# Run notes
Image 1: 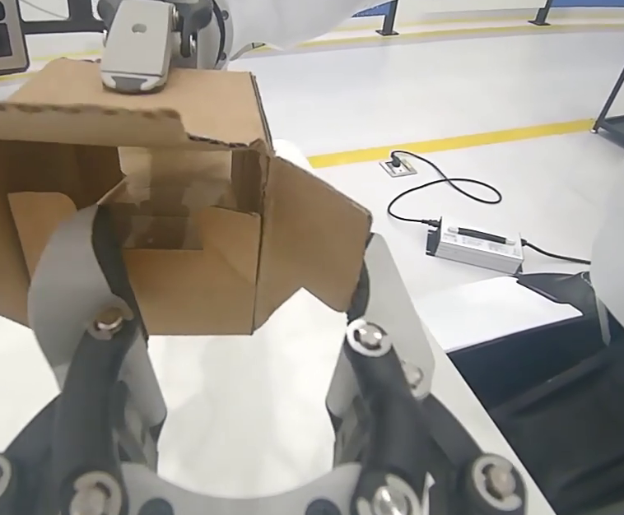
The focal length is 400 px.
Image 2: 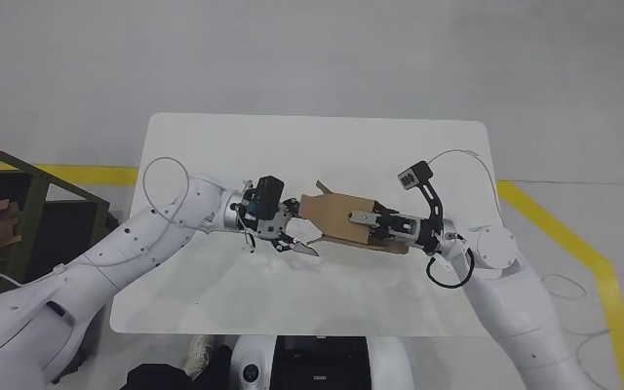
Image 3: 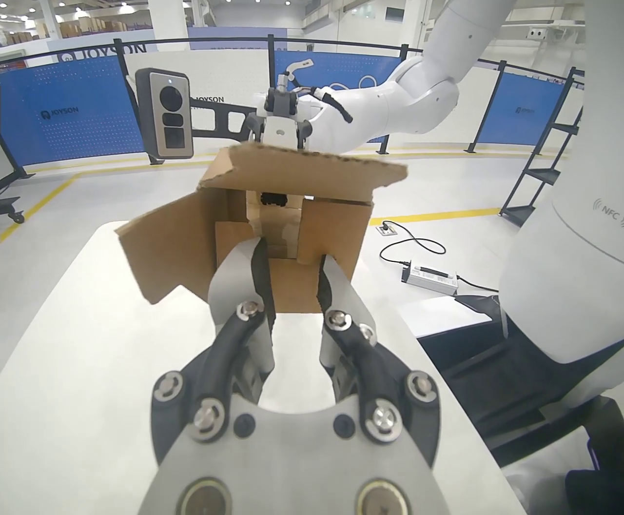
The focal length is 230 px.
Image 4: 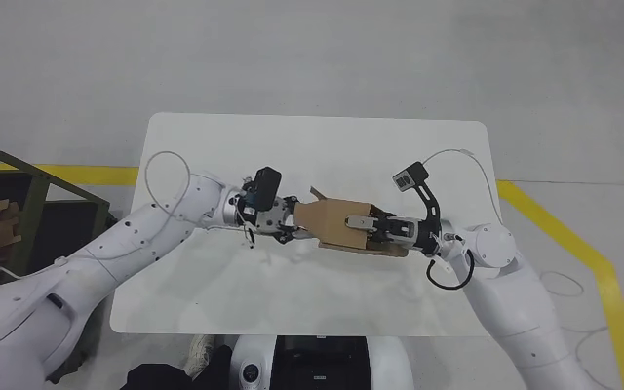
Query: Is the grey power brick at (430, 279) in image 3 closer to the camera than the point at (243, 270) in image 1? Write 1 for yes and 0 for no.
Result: 0
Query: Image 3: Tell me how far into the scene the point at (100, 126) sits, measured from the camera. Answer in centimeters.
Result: Around 235 cm.
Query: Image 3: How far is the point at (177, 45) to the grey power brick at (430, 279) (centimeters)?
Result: Around 312 cm.
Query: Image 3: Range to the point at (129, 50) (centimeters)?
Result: Around 209 cm.
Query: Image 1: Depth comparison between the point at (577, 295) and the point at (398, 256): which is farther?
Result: The point at (398, 256).
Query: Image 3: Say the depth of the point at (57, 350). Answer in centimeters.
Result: Around 31 cm.
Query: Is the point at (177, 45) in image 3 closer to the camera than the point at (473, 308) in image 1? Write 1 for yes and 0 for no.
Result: 0
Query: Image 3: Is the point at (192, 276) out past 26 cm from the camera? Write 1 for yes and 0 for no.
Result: 0
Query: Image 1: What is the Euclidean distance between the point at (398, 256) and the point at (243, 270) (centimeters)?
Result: Around 128 cm.
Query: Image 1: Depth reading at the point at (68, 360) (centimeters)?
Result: Around 8 cm.
